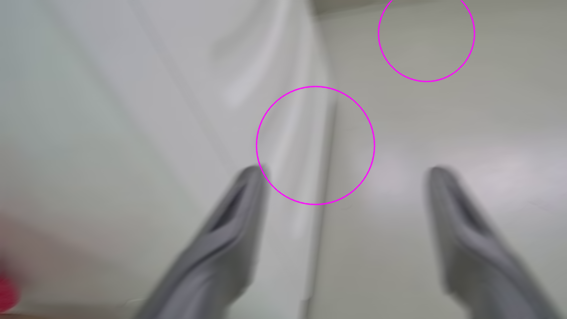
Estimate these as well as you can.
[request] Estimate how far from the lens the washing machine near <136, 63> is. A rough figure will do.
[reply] 9 in
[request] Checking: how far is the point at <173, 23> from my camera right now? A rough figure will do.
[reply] 10 in
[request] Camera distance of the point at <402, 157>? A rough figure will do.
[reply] 23 in
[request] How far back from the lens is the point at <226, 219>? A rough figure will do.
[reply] 3 in
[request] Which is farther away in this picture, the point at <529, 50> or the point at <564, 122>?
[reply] The point at <529, 50>
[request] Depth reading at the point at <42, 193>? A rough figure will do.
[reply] 11 in
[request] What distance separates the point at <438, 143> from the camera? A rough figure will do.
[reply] 23 in
